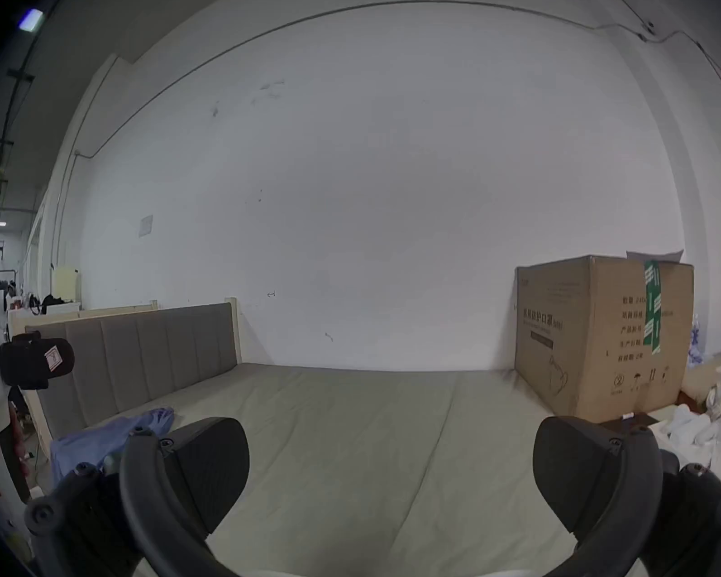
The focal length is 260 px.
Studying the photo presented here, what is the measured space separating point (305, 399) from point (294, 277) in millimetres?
664

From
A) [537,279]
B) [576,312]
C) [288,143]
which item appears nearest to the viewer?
[576,312]

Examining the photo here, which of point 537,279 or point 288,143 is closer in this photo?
point 537,279

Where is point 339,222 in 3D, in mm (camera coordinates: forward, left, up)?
(1290, 112, 336)

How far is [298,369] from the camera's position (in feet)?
4.236

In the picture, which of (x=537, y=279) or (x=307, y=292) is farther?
(x=307, y=292)

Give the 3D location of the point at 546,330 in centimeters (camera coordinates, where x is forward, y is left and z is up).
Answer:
(73.8, -65.5, -14.6)

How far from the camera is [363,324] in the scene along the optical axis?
4.143ft

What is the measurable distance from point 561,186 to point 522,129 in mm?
381

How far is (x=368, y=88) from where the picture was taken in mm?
1254

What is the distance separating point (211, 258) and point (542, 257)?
1.902 meters

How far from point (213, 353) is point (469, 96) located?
1979mm

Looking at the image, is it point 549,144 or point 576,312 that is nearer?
point 576,312

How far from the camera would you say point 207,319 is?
3.896ft

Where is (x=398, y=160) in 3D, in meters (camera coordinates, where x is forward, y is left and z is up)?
(1.212, -0.182, 0.660)

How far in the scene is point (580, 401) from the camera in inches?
19.09

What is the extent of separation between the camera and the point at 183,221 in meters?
1.567

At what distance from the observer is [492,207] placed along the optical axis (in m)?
1.101

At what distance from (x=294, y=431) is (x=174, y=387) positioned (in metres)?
0.691

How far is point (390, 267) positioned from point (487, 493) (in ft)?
3.324

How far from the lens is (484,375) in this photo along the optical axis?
1027 millimetres

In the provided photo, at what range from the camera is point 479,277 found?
1.126 metres

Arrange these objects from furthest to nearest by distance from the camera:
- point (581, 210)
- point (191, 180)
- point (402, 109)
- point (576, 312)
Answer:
point (191, 180) > point (402, 109) > point (581, 210) > point (576, 312)
